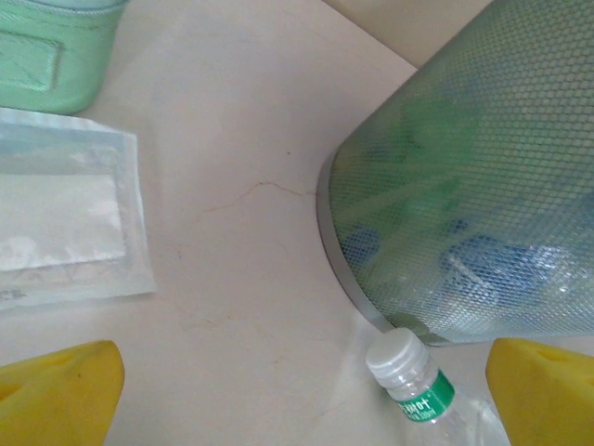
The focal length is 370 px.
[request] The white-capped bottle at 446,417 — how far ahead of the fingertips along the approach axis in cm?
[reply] 8.9 centimeters.
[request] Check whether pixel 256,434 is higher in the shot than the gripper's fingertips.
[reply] No.
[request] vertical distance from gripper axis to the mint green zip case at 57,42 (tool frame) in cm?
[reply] Up 7.5 centimeters.
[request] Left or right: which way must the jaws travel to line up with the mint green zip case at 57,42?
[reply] Left.
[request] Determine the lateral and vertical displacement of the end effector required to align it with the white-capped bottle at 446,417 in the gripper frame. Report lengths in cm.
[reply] Right 9.5 centimeters / down 14.5 centimeters.
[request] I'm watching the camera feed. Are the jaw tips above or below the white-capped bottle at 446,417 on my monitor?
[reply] Above.
